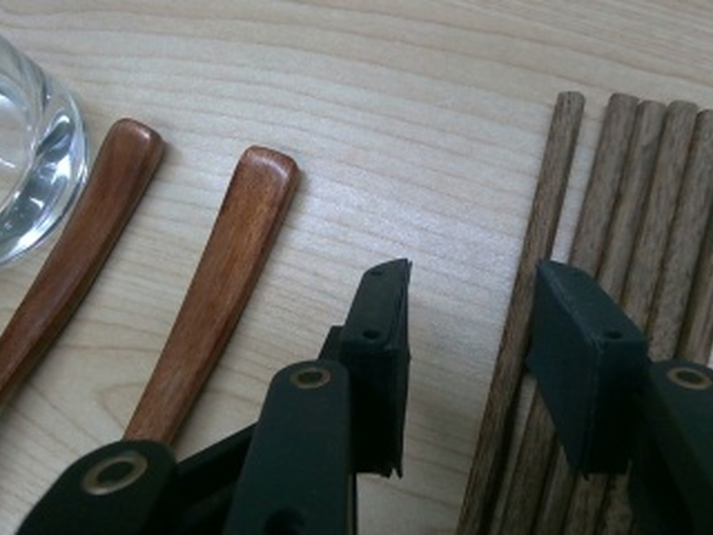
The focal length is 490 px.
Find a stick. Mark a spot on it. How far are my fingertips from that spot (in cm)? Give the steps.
Where the fingertips would meet: pixel (468, 295), depth ~ 11.2 cm
Stick: pixel (132, 148), depth ~ 12.8 cm
Forward = object depth - fingertip depth = 12.8 - 11.2 = 1.6 cm
Right of the fingertips ~ -8.8 cm
Down from the fingertips ~ -3.8 cm
Distance = sqrt(forward**2 + right**2 + down**2) = sqrt(1.6**2 + (-8.8)**2 + (-3.8)**2) = 9.7 cm
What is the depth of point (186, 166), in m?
0.134
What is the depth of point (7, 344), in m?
0.120
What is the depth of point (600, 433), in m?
0.072
